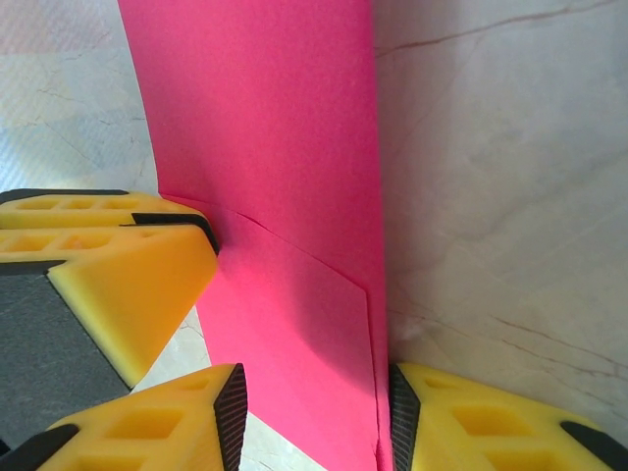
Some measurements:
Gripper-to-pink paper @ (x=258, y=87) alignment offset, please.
1.3 cm to the left, then 6.5 cm up

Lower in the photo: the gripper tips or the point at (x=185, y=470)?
the point at (x=185, y=470)

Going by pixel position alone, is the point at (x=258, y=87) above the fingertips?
yes

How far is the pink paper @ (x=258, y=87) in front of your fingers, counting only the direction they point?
about 2.1 cm

